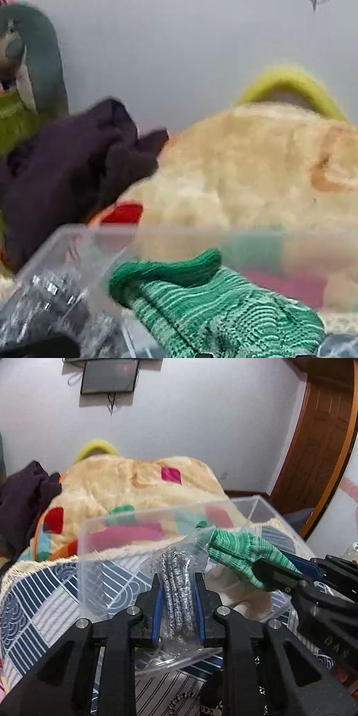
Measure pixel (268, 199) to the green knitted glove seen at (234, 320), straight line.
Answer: Roughly 0.483 m
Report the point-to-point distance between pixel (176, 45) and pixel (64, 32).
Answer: Roughly 0.486 m
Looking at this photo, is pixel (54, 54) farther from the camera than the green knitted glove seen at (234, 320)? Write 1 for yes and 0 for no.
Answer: 1
